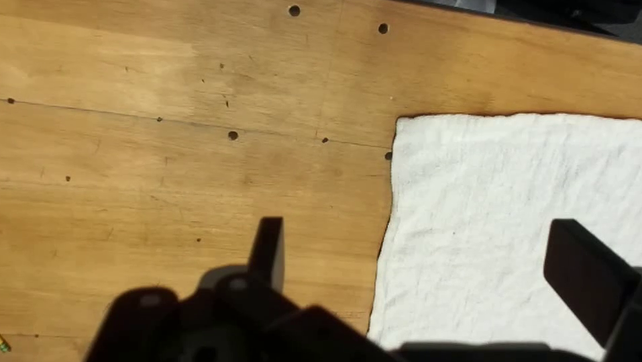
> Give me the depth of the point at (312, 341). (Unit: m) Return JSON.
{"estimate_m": 0.089}
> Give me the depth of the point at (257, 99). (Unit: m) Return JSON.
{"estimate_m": 0.469}
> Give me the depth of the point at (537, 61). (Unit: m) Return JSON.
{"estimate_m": 0.469}
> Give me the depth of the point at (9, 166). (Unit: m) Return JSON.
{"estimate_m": 0.488}
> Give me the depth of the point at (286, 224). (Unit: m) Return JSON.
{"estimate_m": 0.551}
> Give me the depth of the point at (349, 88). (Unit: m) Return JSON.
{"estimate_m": 0.470}
